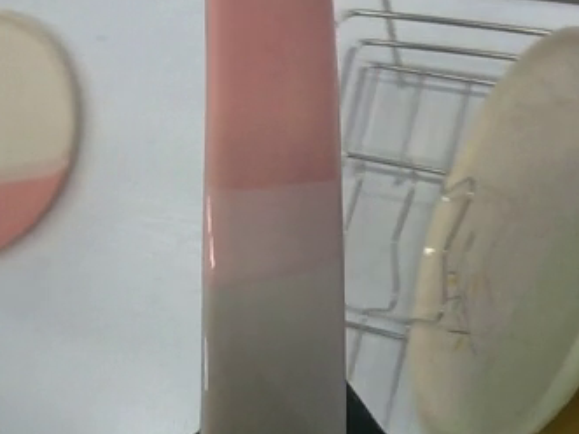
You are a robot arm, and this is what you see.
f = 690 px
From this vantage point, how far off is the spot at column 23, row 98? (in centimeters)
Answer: Around 58.6 centimeters.
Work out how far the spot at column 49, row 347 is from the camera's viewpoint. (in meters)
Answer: Around 0.536 meters.
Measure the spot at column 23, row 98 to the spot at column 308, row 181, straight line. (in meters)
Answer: Around 0.569 meters.
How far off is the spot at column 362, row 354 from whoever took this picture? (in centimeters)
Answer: Around 46.1 centimeters.
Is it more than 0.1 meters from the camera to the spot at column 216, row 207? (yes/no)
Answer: No.
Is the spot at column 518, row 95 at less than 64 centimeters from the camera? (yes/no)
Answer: Yes.
